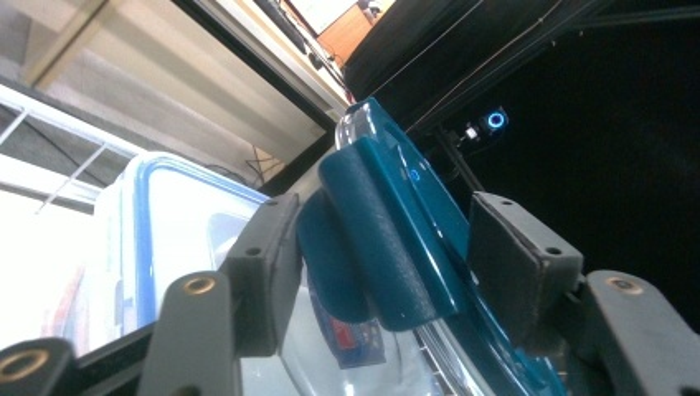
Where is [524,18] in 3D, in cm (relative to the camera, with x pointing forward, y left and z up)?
(119.8, -58.5, 60.4)

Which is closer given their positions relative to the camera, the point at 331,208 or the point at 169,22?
the point at 331,208

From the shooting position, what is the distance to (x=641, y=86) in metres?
1.081

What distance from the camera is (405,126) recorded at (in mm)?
1415

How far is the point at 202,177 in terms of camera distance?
0.143 m

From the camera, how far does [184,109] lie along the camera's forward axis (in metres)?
1.493

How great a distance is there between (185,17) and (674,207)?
63.25 inches

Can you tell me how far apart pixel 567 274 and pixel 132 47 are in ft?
4.871

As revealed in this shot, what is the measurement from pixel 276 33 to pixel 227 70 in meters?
0.239

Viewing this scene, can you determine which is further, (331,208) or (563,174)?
(563,174)

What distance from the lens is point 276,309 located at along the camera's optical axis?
0.250 ft

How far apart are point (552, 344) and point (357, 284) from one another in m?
0.044

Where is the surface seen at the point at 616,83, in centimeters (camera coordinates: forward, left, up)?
(112.7, -84.4, 36.5)

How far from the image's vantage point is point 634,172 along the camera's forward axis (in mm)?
1064

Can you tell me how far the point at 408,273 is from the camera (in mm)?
84

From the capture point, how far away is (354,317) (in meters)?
0.088

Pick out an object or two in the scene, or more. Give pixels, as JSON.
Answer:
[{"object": "blue-rimmed clear box", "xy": [157, 248]}]

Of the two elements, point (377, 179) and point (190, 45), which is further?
point (190, 45)
